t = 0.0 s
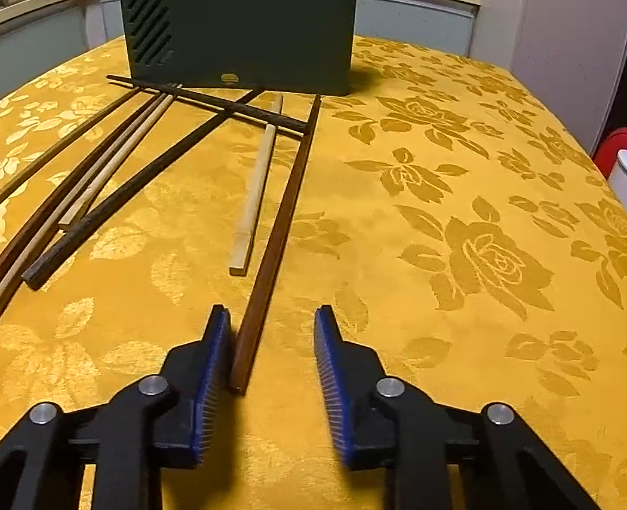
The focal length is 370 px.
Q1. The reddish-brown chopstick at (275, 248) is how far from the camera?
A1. 0.159 metres

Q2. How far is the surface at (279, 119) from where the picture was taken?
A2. 0.237 metres

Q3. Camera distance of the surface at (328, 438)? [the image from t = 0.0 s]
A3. 0.104 metres

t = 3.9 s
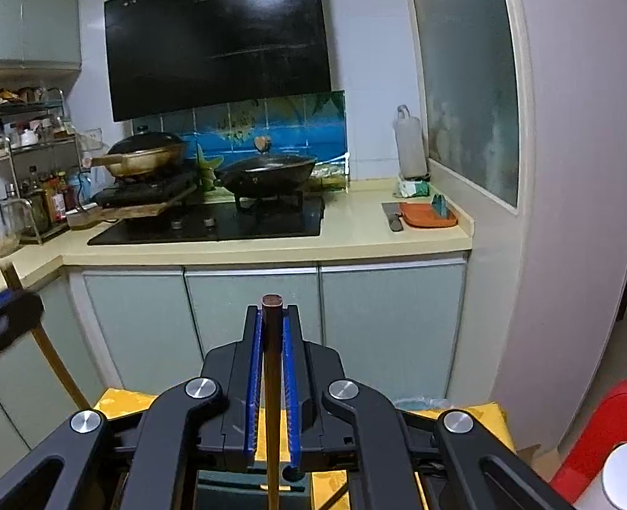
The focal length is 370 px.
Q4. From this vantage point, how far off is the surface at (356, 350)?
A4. 1.002 metres

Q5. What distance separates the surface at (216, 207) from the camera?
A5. 1.244 metres

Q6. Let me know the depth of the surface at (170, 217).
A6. 1.179 metres

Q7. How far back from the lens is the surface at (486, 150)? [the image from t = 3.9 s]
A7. 0.738 metres

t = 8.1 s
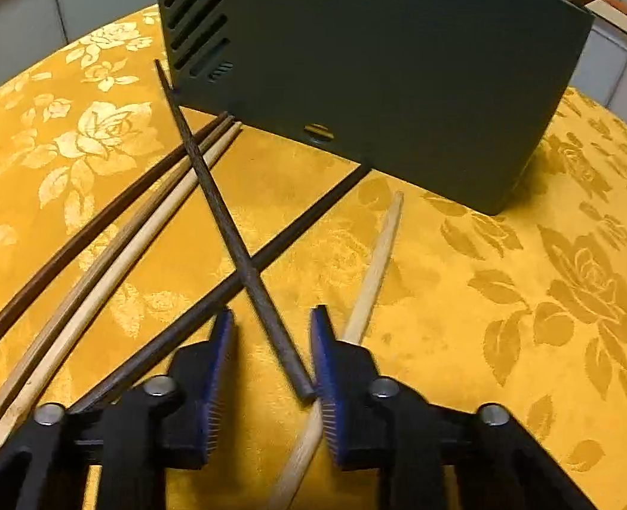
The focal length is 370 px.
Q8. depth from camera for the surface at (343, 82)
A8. 0.154 metres

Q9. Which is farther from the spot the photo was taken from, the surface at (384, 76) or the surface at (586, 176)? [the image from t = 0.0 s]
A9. the surface at (384, 76)

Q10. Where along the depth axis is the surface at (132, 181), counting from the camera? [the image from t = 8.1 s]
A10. 0.165 metres

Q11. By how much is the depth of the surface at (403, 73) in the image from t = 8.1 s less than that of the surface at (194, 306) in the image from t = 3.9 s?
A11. 0.844 metres

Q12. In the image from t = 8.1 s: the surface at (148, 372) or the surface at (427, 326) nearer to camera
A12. the surface at (148, 372)

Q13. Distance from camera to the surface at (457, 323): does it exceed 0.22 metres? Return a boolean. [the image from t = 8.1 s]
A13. false

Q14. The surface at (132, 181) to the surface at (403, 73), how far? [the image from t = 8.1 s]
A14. 0.138 metres

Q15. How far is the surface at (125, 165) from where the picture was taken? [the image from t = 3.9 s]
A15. 1.015 metres

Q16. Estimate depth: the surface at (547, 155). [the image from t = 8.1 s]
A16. 0.216 metres

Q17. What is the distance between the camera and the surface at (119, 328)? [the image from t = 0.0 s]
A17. 0.122 metres

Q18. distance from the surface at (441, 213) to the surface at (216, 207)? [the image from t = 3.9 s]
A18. 0.749 metres

